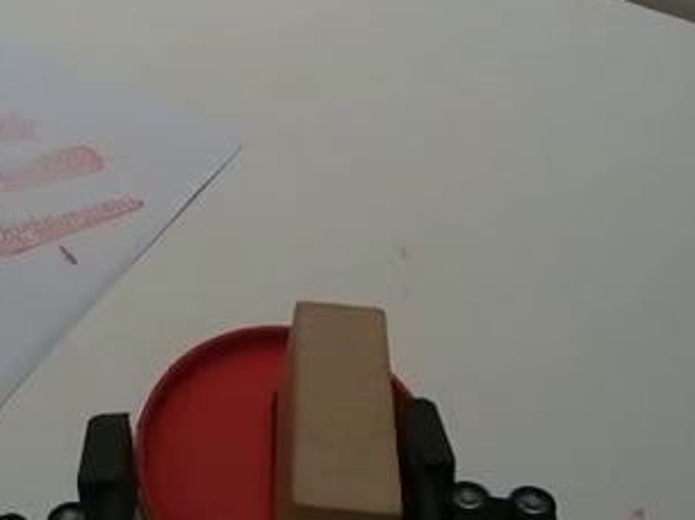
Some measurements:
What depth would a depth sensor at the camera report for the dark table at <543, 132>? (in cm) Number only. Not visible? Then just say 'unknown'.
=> unknown
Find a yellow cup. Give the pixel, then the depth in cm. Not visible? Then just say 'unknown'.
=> unknown
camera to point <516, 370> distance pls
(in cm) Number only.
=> 23.5
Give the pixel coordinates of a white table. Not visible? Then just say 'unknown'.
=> <607, 167>
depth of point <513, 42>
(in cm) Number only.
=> 32.6
